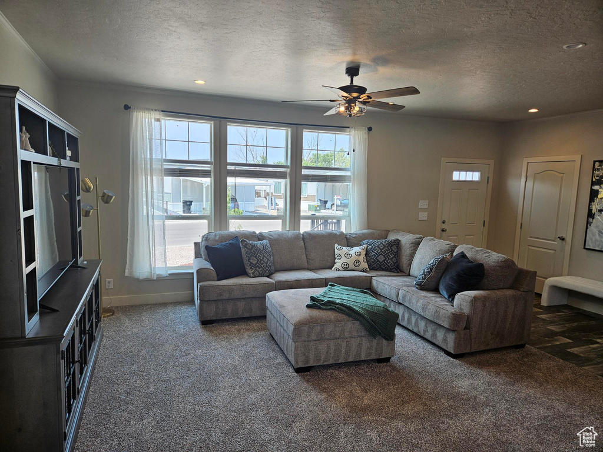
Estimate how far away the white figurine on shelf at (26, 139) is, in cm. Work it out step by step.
Endpoints: (22, 125), (30, 152)
True size ≈ 15.6 cm
Size in pixels = √((30 − 22)² + (152 − 125)²) = 28 px
Focal length ≈ 380 px
Distance from the camera = focal length × true size / size in pixels = 380 × 15.6 / 28 = 211.7 cm
